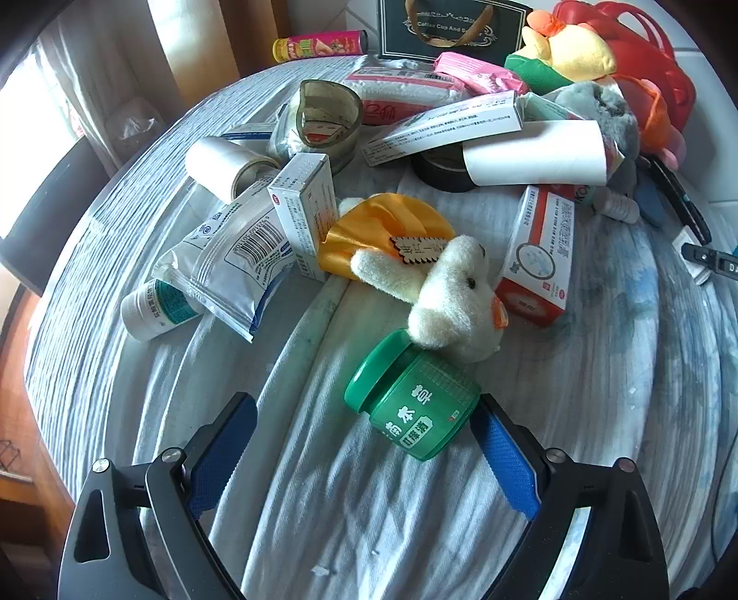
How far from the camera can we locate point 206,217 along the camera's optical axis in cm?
19.8

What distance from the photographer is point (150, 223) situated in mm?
207

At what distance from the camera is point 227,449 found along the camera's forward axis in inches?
3.30

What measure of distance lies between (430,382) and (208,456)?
0.08 meters

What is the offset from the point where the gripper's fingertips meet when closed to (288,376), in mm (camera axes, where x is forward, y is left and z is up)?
(2, 37, 5)

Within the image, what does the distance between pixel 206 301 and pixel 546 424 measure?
184 millimetres

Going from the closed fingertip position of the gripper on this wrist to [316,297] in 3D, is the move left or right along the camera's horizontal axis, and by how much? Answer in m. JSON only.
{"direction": "left", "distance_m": 0.025}

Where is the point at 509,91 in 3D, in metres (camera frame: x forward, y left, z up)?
(0.138, -0.107, 0.164)

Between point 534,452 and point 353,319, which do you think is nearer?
point 534,452

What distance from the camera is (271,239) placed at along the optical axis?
0.14 metres

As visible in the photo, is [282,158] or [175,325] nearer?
[175,325]

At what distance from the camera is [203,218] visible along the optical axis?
197 millimetres

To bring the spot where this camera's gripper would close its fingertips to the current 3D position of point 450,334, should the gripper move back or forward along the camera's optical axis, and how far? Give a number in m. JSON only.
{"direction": "back", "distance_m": 0.028}

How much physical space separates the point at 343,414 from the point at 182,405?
0.272ft

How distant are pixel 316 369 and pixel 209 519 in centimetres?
10.1

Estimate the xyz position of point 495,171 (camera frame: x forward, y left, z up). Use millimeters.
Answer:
(158, -88, 97)

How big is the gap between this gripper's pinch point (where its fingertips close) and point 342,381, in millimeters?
10

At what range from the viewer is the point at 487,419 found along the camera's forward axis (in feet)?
0.32

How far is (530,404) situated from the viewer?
0.12 m

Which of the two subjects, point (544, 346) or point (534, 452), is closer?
point (534, 452)

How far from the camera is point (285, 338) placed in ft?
0.48

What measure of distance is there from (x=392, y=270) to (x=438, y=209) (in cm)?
9.1

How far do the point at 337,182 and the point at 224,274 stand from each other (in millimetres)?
116

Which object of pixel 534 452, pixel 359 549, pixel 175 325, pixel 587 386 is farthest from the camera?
pixel 175 325

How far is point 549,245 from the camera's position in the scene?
13.9 cm

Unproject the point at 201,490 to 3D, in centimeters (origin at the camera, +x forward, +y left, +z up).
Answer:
(6.2, 4.8, -5.2)

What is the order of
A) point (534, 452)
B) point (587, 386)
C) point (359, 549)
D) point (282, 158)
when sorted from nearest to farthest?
1. point (534, 452)
2. point (359, 549)
3. point (587, 386)
4. point (282, 158)
